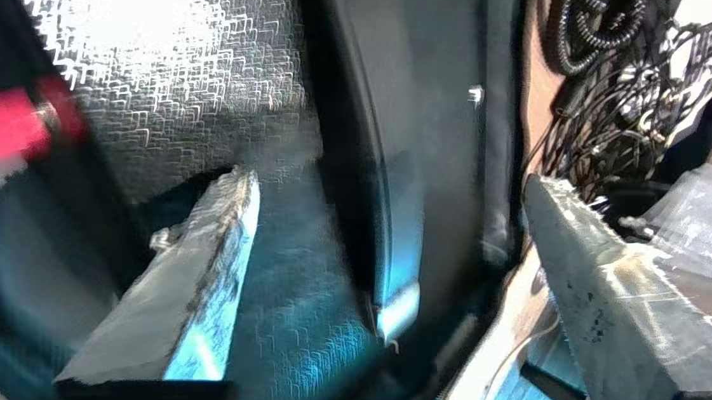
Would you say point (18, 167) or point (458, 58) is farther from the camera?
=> point (458, 58)
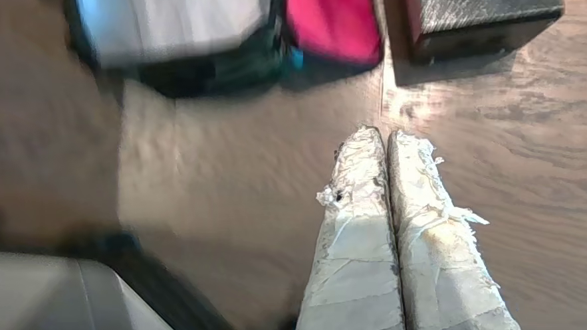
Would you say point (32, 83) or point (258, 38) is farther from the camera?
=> point (32, 83)
